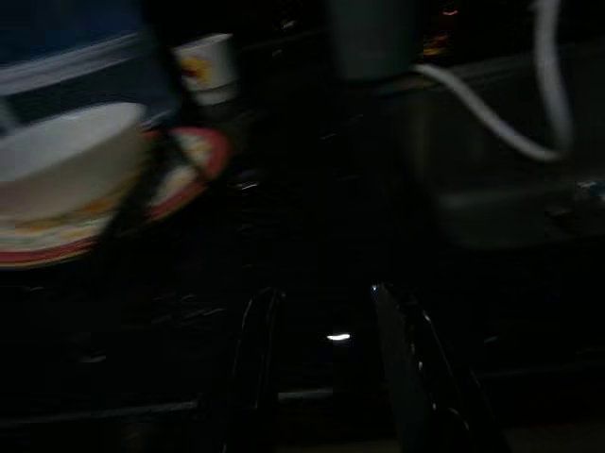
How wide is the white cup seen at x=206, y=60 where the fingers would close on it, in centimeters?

7.5 centimeters, roughly.

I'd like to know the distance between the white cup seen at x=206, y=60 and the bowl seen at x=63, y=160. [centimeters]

Approximately 32.1 centimeters.

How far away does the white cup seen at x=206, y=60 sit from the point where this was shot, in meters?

About 0.523 meters.

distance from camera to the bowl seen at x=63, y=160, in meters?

Maybe 0.258 meters.

